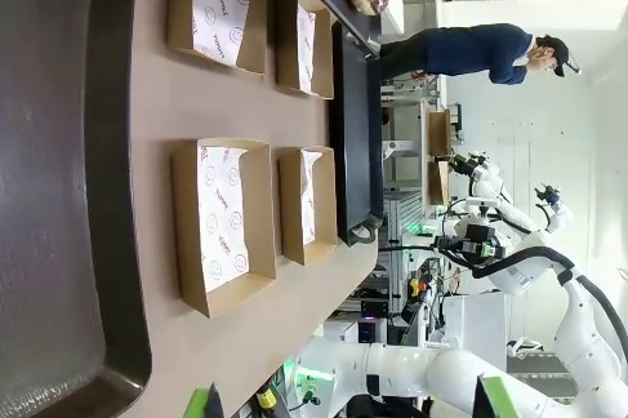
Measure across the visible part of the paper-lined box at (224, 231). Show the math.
Physical span ≈ 15.8 cm
Opposite edges: (220, 138), (228, 310)
Span in pixels = √((228 - 220)² + (310 - 138)²) = 172 px
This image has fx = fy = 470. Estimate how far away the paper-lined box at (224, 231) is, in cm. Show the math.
Depth = focal length × physical span / span in pixels = 470 × 15.8 / 172 = 43.2 cm
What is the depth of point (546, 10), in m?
3.620
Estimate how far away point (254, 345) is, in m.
0.510
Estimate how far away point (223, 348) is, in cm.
44.4
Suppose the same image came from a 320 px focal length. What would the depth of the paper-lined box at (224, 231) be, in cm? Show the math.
Depth = focal length × physical span / span in pixels = 320 × 15.8 / 172 = 29.4 cm
